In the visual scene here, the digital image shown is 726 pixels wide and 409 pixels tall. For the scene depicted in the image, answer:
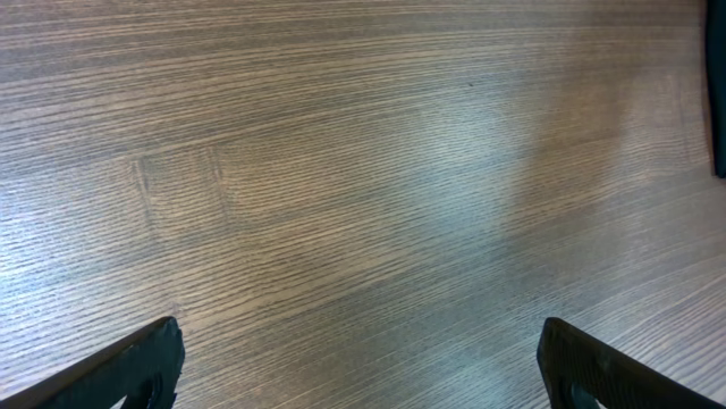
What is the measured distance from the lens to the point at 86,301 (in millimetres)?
172

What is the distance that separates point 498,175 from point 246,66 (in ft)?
0.613

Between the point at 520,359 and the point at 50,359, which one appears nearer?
the point at 50,359

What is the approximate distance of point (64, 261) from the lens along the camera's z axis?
0.557ft

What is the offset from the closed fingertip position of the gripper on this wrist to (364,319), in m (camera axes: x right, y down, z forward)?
(0.001, 0.036, 0.131)

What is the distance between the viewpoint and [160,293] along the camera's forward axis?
18.4cm

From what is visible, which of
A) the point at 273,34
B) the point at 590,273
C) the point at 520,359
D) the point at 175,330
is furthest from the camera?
the point at 590,273

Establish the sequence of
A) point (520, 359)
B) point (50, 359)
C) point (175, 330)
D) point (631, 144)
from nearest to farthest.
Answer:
point (175, 330)
point (50, 359)
point (520, 359)
point (631, 144)

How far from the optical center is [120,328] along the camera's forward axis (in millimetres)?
177

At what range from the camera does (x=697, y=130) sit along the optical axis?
37.9 cm

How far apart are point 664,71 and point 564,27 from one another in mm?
140

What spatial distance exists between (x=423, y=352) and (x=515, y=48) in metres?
0.237

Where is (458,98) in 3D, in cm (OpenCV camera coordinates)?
(6.8, -7.6, 26.2)

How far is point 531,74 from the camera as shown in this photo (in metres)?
0.291

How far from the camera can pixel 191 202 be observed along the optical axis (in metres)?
0.192

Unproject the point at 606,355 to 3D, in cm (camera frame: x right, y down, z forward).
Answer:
(4.8, 2.9, 7.2)

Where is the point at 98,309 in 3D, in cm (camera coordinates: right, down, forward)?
(-12.7, 5.0, 17.4)

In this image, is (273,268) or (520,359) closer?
(273,268)

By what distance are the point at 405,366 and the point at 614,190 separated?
0.799ft

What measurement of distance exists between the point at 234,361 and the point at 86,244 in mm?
93

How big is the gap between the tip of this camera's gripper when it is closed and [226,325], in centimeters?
12.7

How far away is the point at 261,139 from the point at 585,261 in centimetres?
27.5

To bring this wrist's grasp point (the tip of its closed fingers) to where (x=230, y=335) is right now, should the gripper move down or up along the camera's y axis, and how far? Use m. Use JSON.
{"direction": "down", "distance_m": 0.036}

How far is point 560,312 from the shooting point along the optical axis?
11.46 inches

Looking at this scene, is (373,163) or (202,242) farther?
(373,163)

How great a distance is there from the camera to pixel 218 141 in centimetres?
19.8

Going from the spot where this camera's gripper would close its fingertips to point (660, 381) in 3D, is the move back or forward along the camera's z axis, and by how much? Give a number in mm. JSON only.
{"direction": "back", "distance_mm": 33}
